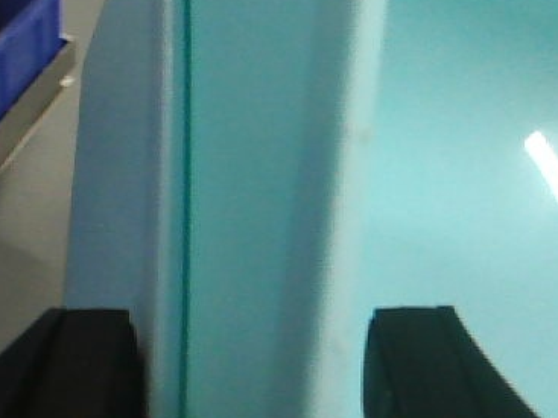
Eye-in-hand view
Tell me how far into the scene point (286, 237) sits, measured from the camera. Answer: 9.3 centimetres
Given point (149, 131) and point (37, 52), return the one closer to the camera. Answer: point (149, 131)
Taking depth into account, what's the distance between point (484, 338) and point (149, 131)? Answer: 13.7 centimetres
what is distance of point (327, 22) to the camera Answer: 9.1 centimetres
